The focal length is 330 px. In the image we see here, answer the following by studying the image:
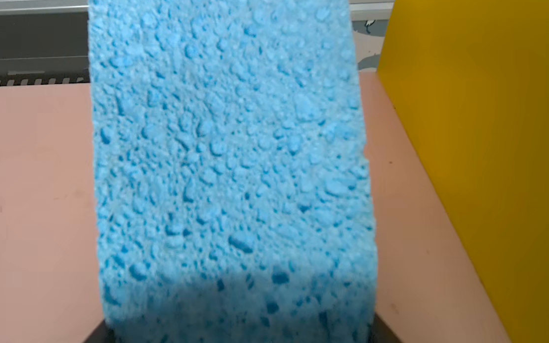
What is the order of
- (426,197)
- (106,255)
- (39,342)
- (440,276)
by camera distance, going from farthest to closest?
(426,197) > (440,276) > (39,342) > (106,255)

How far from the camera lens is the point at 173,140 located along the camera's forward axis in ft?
0.255

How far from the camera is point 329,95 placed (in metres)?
0.082

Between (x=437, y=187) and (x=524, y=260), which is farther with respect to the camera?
(x=437, y=187)

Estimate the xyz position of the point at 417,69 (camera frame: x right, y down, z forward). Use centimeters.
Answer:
(7.1, -4.9, 17.1)

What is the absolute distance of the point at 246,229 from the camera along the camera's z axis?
80mm

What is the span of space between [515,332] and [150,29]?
0.142 meters

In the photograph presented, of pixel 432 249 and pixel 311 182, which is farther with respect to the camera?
pixel 432 249

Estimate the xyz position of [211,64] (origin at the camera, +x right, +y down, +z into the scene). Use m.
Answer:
(-0.016, -0.025, 0.080)

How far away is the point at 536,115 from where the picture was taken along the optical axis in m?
0.106

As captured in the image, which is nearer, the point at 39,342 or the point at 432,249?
the point at 39,342

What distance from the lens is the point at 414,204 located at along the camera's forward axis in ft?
0.513

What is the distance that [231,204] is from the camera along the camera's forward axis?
7.9cm

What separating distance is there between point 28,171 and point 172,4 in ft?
0.437

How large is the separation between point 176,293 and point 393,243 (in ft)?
0.313

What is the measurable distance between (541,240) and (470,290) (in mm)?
34

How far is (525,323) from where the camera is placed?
0.382 ft

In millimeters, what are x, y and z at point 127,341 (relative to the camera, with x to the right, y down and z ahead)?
(-35, 37, 80)

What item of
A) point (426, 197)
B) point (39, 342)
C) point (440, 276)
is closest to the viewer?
point (39, 342)

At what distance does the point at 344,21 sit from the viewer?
82 mm

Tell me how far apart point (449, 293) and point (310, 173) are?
0.278ft

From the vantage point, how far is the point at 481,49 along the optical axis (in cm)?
12.6

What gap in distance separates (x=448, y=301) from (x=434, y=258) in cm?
1.5
